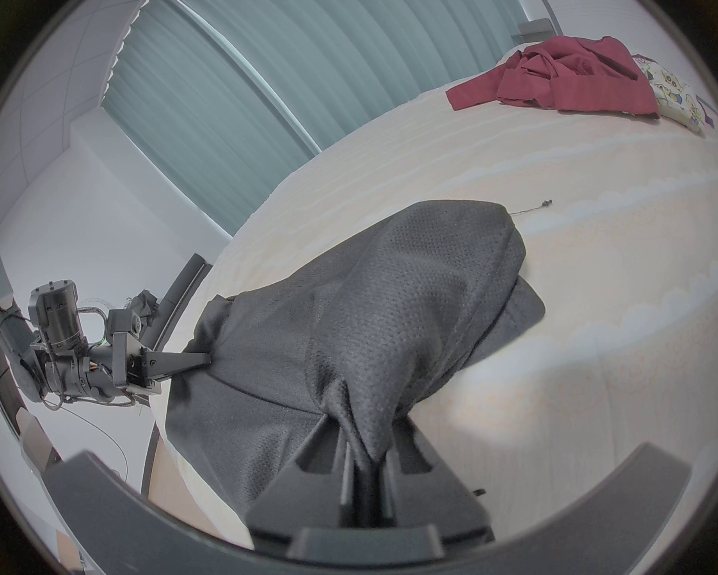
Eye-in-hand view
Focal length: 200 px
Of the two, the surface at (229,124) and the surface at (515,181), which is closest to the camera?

the surface at (515,181)

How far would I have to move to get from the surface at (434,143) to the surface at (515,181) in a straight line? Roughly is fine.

roughly 17 cm

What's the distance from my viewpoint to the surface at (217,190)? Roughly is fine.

roughly 173 cm

